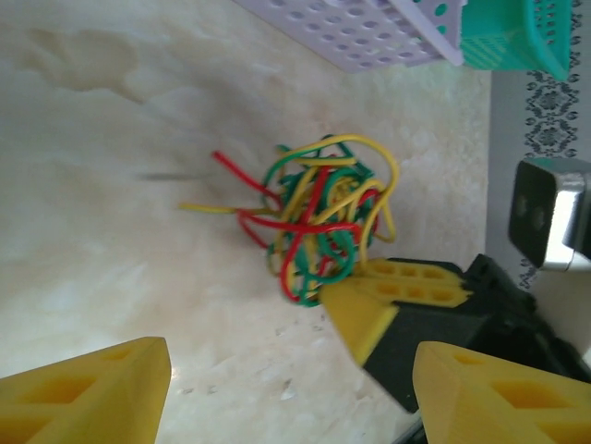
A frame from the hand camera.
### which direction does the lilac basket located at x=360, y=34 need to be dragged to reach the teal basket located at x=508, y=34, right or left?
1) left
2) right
2)

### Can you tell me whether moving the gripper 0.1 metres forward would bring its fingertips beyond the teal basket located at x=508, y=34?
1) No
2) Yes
1)

